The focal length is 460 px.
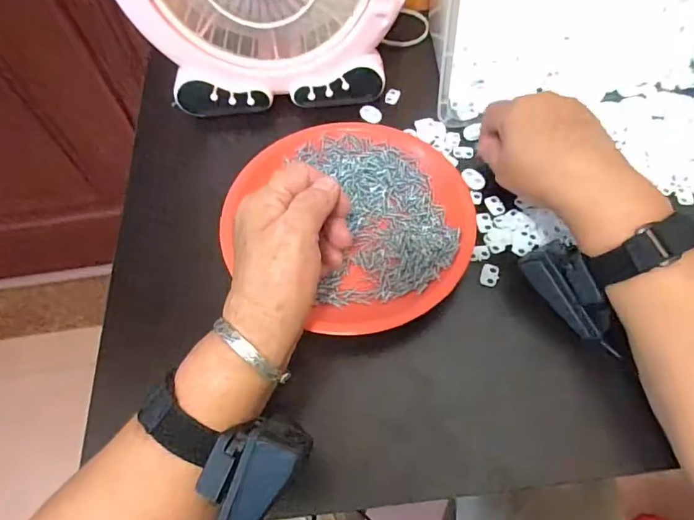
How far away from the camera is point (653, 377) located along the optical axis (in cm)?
28.3

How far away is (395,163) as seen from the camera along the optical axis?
402mm

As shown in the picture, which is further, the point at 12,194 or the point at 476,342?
the point at 12,194

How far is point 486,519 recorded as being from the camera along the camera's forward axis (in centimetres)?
44.8

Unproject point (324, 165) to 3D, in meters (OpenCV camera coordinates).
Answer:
(-0.020, -0.082, 0.403)

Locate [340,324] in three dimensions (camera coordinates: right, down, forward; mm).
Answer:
(-5, 46, 325)

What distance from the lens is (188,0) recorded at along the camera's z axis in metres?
0.43

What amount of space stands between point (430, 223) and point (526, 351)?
123 millimetres

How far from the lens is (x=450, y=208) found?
1.233 feet

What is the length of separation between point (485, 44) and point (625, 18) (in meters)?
0.13

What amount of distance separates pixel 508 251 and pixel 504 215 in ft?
0.11

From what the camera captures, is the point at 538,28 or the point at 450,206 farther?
the point at 538,28

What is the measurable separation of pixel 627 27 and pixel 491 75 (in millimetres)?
136

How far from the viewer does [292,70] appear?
42.9 centimetres

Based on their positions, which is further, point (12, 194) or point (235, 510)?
point (12, 194)

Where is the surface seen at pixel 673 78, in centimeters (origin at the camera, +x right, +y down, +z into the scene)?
(31.3, -17.4, 44.3)

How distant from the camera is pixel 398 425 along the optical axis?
0.32 meters

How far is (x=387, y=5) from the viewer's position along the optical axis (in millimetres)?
388

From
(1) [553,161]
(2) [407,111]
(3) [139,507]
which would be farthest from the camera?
(2) [407,111]

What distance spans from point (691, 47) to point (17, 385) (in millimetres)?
1537

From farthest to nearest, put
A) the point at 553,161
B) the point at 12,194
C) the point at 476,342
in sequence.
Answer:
the point at 12,194 → the point at 476,342 → the point at 553,161

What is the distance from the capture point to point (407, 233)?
0.37 m

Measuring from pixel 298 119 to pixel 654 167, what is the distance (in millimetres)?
333
